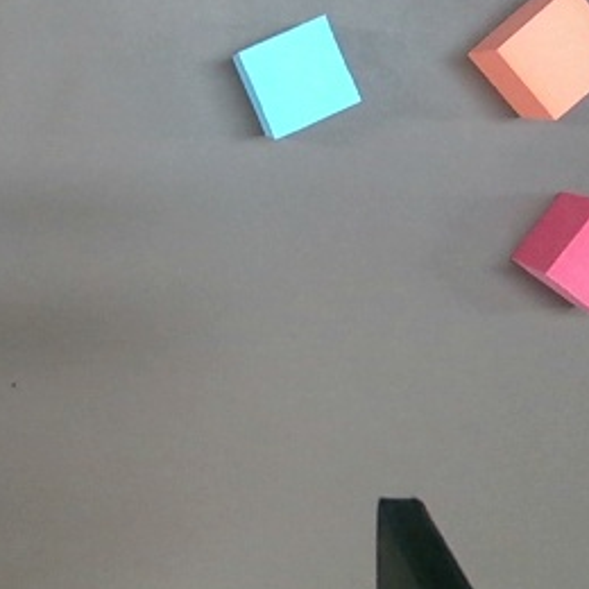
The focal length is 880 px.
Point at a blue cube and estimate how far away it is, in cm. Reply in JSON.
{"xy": [295, 75], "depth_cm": 54.9}
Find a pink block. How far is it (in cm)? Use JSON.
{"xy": [583, 250], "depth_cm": 56.3}
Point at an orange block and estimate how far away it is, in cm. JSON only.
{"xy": [551, 48], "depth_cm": 54.7}
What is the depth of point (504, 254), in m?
0.622
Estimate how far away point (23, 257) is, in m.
0.621
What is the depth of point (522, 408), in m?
0.635
